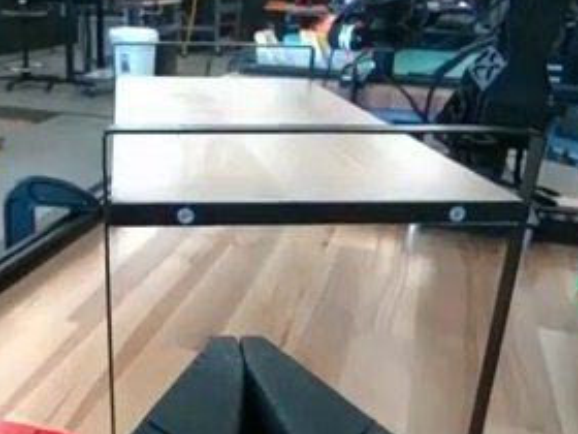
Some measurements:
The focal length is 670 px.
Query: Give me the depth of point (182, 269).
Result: 58.8 centimetres
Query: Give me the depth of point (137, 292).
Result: 53.9 centimetres
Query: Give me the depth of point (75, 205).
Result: 65.6 centimetres
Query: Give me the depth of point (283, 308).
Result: 53.4 centimetres
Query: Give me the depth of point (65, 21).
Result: 536.8 centimetres
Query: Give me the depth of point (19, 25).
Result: 525.5 centimetres
